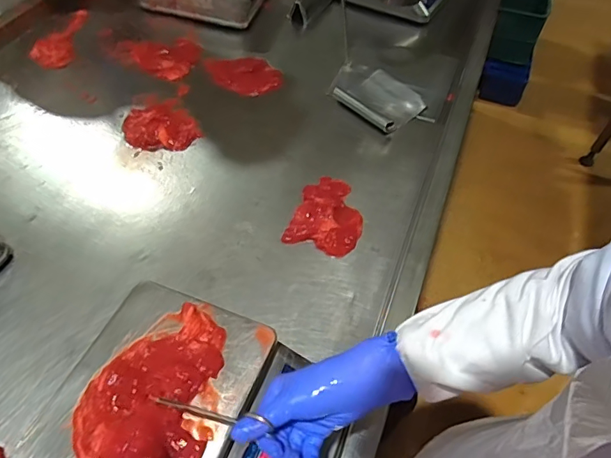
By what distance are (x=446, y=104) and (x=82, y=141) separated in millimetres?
738

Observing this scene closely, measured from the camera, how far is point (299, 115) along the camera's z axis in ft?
2.967

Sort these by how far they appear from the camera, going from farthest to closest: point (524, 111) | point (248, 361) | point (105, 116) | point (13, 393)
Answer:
point (524, 111), point (105, 116), point (13, 393), point (248, 361)

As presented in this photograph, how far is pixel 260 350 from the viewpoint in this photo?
1.638 feet

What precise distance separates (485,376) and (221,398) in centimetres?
26.1

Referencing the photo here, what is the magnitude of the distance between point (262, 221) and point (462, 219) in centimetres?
121.2

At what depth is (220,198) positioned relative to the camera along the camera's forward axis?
2.582 ft

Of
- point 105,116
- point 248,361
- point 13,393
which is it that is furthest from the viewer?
point 105,116

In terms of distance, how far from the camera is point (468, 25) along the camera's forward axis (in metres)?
1.267

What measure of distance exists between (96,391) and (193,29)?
90.1cm

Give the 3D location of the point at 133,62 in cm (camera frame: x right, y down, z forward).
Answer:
(-37.5, -36.7, 99.2)

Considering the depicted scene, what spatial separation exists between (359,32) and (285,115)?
37.9 cm

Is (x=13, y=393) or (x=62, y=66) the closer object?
(x=13, y=393)

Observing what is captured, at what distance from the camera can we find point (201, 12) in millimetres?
1084

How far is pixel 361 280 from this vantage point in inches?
27.04

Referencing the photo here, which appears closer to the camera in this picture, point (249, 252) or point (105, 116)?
point (249, 252)

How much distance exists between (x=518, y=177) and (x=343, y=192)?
137.7 cm

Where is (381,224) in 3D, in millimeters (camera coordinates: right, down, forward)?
(131, -8, 762)

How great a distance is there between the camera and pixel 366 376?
1.296 feet

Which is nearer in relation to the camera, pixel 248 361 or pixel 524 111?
pixel 248 361

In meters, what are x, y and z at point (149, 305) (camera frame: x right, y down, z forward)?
(-0.180, 0.088, 0.530)

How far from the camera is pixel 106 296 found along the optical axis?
683 millimetres

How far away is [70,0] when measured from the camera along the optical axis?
1.129 m
